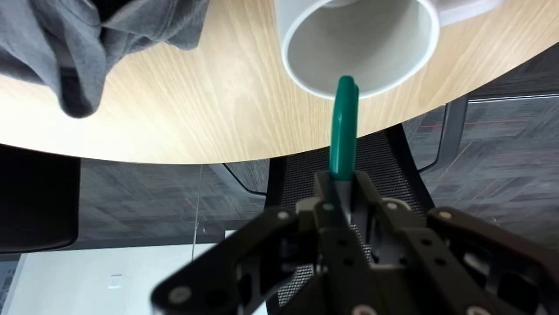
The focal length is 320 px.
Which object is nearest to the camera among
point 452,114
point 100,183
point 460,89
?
point 460,89

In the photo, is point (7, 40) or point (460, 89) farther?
point (460, 89)

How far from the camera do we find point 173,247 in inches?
133.75

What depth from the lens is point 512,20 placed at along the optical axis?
296 millimetres

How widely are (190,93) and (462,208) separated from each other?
3440 mm

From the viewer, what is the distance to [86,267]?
337.2 centimetres

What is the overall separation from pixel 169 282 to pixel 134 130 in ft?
1.279

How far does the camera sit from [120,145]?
1.520ft

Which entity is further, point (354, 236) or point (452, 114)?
point (452, 114)

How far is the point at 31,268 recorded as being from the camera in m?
3.437

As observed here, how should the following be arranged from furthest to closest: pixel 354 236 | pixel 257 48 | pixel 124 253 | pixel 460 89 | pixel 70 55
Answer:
pixel 124 253
pixel 460 89
pixel 257 48
pixel 70 55
pixel 354 236

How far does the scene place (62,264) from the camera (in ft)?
11.219

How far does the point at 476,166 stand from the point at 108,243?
3618 millimetres

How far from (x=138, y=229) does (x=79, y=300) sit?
897 mm

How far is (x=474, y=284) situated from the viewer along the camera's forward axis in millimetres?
78

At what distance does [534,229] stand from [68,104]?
5.041 meters

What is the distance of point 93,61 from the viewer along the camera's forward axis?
0.741ft

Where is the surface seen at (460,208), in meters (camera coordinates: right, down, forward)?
(1.753, 0.484, 3.158)

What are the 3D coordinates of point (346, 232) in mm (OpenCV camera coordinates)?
(21, 24, 103)

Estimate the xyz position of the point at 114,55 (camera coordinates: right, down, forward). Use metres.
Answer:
(-0.126, -0.078, 0.241)

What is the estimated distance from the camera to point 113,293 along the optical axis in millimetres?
3198

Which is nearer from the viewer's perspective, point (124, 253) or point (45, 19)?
point (45, 19)

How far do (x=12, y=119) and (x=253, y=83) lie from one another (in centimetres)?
31.1
